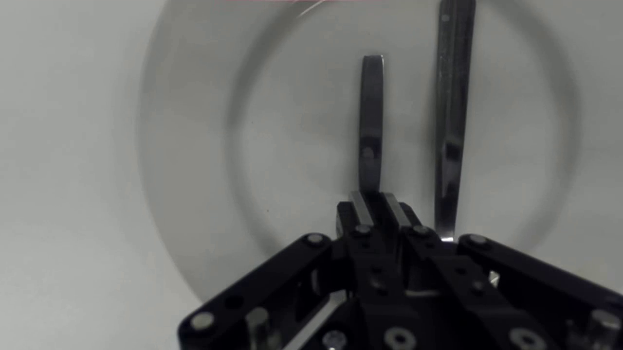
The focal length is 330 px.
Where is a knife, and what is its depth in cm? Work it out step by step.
Position in the image: (372, 112)
Edges: (369, 192), (373, 55)
Apparent span = √((373 − 369)² + (192 − 55)²) = 137 px
Actual span ≈ 7.0 cm
Distance = focal length × actual span ÷ apparent span = 330 × 7.0 ÷ 137 = 16.9 cm
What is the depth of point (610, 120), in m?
0.177
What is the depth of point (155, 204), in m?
0.189
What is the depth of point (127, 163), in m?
0.189
